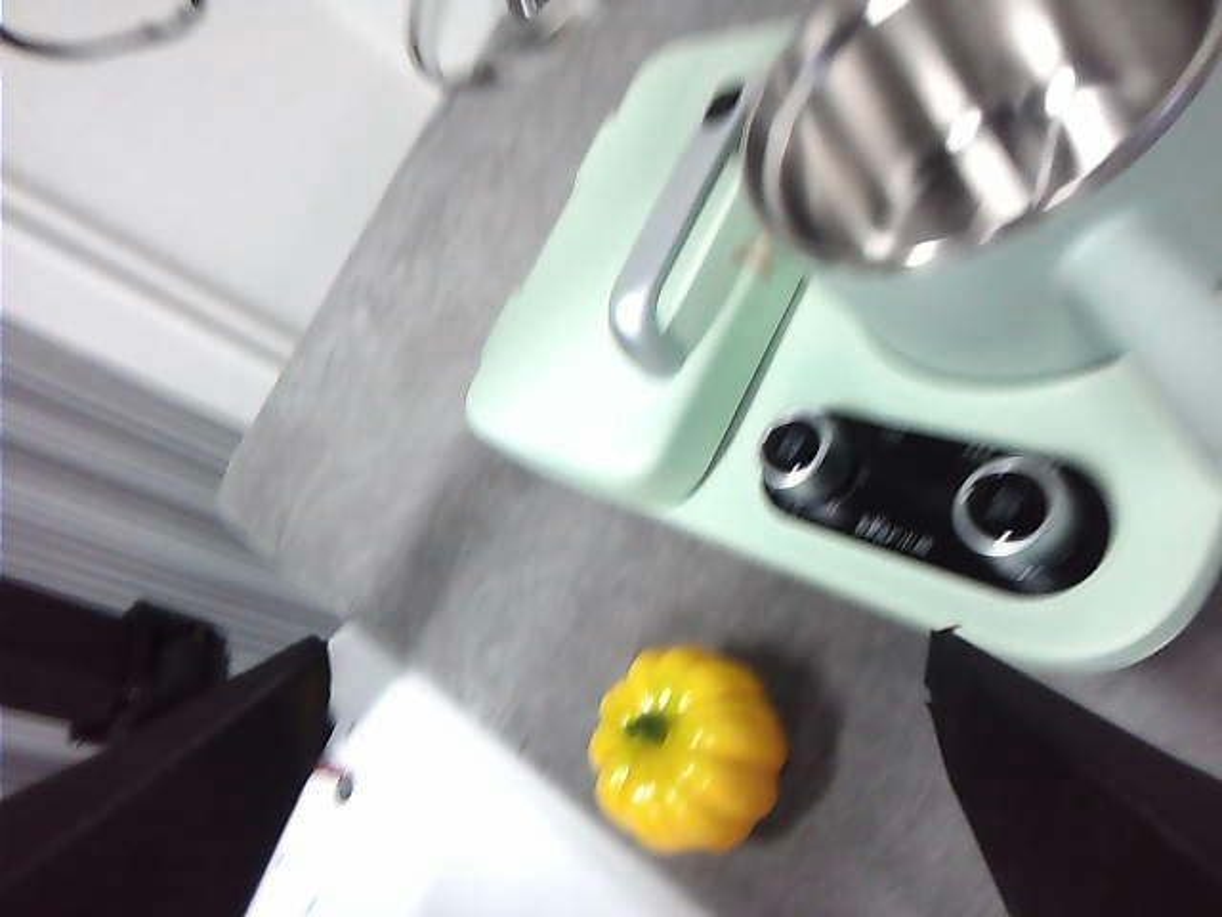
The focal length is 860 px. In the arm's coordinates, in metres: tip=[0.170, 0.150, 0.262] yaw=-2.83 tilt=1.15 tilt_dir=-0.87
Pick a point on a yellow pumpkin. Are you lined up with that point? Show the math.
Yellow pumpkin: pixel (690, 749)
Spot straight below the gripper: (1128, 900)
Offset right in the picture ~ -0.126 m
Offset up in the picture ~ 0.058 m
Picture right, in the arm's axes = (cos(yaw), sin(yaw)) = (cos(-2.83), sin(-2.83)) = (-0.952, -0.307)
Picture up, in the arm's axes = (-sin(yaw), cos(yaw)) = (0.307, -0.952)
Move = offset right * picture right + offset up * picture up = -0.126 * (-0.952, -0.307) + 0.058 * (0.307, -0.952) = (0.138, -0.017) m
Goal = tip + move = (0.170, 0.150) + (0.138, -0.017) = (0.308, 0.133) m
Length of the move = sqrt(0.138**2 + (-0.017)**2) = 0.139 m
Lined up (within 0.02 m)? 0.139 >= 0.02, so no
